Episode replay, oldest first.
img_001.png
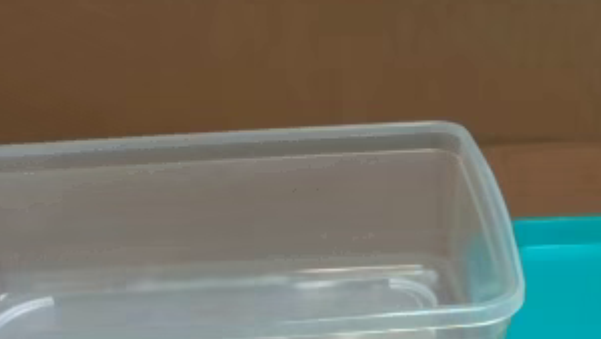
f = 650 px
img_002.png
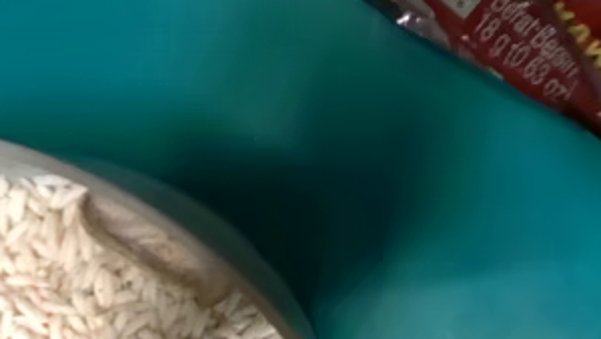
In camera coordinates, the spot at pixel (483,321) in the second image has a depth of 0.125 metres.
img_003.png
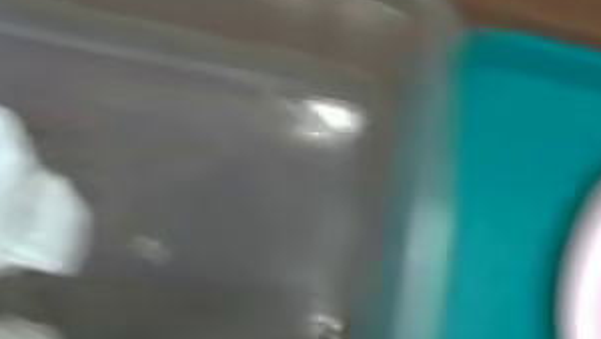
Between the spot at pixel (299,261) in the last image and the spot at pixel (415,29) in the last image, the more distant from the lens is the spot at pixel (299,261) in the last image.
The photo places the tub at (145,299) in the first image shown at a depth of 0.424 metres.
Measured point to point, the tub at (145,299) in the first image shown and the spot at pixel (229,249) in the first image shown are 0.062 metres apart.
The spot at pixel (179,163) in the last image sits 0.298 metres from the camera.
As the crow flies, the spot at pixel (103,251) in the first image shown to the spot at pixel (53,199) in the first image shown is 0.044 metres.
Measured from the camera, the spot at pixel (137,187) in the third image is 0.295 metres away.
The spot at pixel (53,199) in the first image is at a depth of 0.417 metres.
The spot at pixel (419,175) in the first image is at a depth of 0.381 metres.
